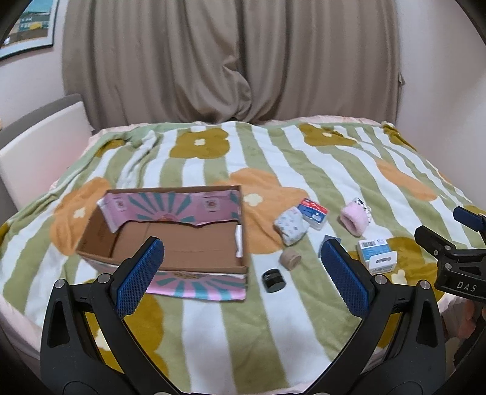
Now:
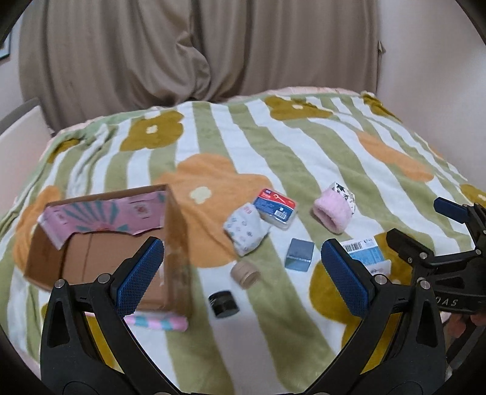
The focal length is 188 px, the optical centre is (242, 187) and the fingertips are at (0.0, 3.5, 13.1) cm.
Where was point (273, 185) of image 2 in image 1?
[310, 197]
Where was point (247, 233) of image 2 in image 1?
[293, 228]
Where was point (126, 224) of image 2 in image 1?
[192, 215]
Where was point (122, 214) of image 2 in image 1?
[192, 207]
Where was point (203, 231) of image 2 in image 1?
[257, 226]
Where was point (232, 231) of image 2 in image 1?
[282, 226]
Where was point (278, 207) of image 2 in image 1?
[314, 212]
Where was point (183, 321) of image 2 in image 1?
[242, 292]
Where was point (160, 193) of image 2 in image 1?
[232, 192]
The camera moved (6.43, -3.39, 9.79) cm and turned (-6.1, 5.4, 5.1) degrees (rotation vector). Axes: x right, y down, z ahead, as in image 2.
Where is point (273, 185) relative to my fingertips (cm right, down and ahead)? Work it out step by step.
Match in image 1: (310, 197)
Lens distortion: too large to triangulate
Estimated depth ≈ 36.2 cm
Right of the camera = (x − centre x) × depth / focal length = (273 − 242) × 36.2 / 188 = 6.0 cm
Down from the camera = (y − centre y) × depth / focal length = (185 − 187) × 36.2 / 188 = -0.4 cm
From the fingertips = (right, down, depth) − fingertips = (6.0, -0.4, 36.2) − (0.0, 3.5, 13.1) = (6.0, -3.9, 23.1) cm
Would the fingertips close on that exact spot? no
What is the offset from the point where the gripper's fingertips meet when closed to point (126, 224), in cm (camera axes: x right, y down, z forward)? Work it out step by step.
Match in image 1: (192, 215)
Lens distortion: too large to triangulate
Estimated depth ≈ 29.1 cm
Right of the camera ≈ -21.2 cm
Down from the camera ≈ 6.7 cm
From the fingertips = (right, down, depth) − fingertips = (-21.2, 6.7, 29.1) − (0.0, 3.5, 13.1) = (-21.2, 3.2, 16.0) cm
Would the fingertips close on that exact spot? no
